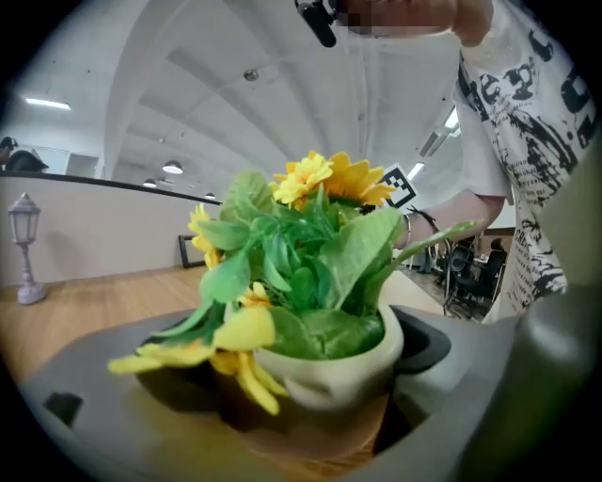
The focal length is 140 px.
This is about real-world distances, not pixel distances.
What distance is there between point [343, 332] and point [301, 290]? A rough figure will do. approximately 36 mm
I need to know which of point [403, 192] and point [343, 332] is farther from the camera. point [403, 192]
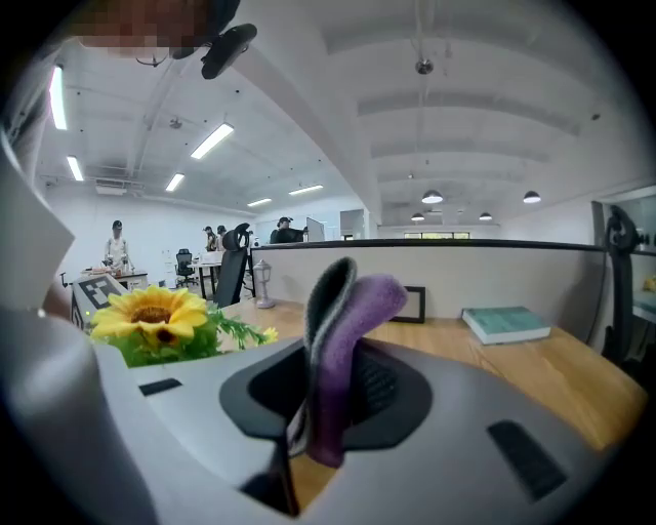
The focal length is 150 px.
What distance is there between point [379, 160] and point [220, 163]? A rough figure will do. approximately 4456 mm
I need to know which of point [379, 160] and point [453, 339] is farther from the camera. point [379, 160]
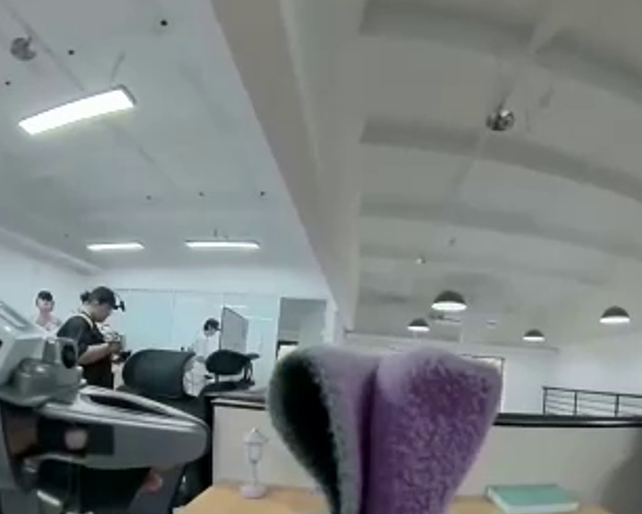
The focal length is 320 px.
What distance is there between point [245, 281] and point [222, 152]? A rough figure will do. approximately 2578 mm
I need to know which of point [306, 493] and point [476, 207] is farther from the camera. point [476, 207]
